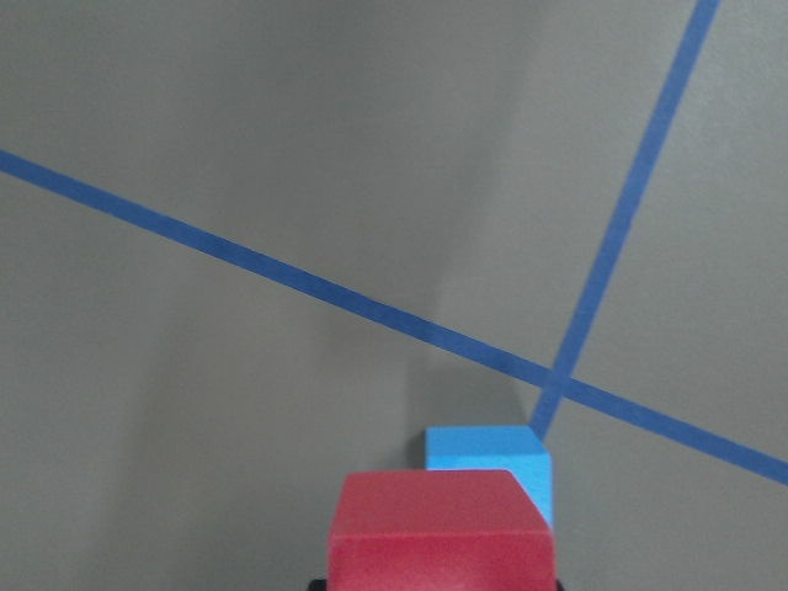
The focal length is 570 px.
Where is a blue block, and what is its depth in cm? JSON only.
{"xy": [530, 468], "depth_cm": 22.7}
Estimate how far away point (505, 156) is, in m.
0.27
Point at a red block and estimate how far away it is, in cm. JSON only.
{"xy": [411, 530], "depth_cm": 12.9}
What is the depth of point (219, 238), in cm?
28.0
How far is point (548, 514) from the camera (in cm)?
22.3
